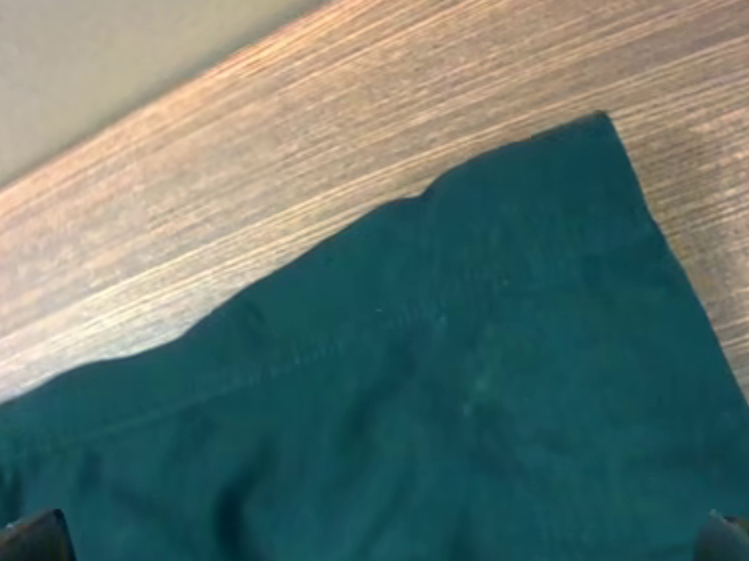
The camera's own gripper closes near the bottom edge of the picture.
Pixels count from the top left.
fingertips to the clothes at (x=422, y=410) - 14 cm
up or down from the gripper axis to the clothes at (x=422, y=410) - down
